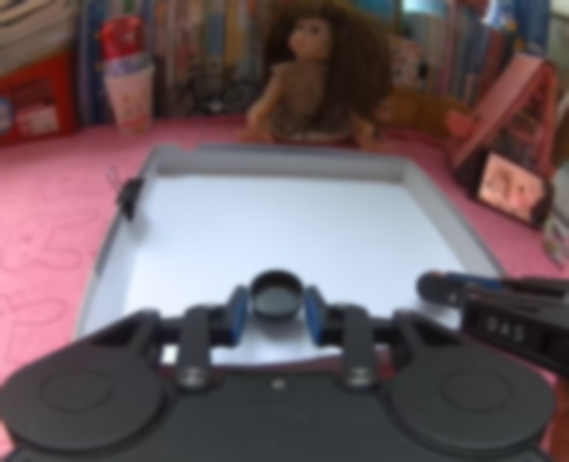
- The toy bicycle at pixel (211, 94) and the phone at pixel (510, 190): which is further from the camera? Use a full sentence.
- Comparing the toy bicycle at pixel (211, 94) with the phone at pixel (510, 190), the object at greater depth is the toy bicycle.
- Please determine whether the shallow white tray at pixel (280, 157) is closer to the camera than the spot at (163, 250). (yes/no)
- No
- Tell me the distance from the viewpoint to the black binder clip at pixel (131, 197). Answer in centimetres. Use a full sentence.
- By my estimate, the black binder clip at pixel (131, 197) is 20 centimeters from the camera.
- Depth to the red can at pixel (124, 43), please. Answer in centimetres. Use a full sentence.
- The camera sees the red can at pixel (124, 43) at a depth of 27 centimeters.
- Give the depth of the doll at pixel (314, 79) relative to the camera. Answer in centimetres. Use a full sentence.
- Looking through the camera, the doll at pixel (314, 79) is about 36 centimeters away.
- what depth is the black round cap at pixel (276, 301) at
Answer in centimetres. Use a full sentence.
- The black round cap at pixel (276, 301) appears at a camera distance of 17 centimeters.
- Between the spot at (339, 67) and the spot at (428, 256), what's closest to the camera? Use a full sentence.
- Comparing how far the spot at (339, 67) and the spot at (428, 256) are from the camera, the nearer is the spot at (428, 256).
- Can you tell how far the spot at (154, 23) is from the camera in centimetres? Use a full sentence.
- The distance between the lens and the spot at (154, 23) is 34 centimeters.
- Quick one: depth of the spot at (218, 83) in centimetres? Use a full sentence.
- The estimated depth of the spot at (218, 83) from the camera is 42 centimeters.
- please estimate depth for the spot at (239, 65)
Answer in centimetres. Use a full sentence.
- In this image, the depth of the spot at (239, 65) is roughly 43 centimeters.
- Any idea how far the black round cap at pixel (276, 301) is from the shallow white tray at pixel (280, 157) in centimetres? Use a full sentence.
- The black round cap at pixel (276, 301) and the shallow white tray at pixel (280, 157) sit about 18 centimeters from each other.
